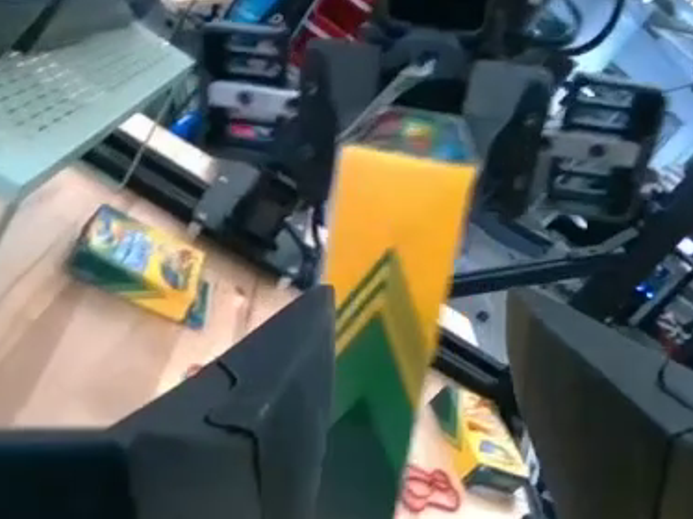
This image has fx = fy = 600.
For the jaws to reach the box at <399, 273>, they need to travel 0.4 cm to the left, 0.0 cm up and 1.9 cm forward.
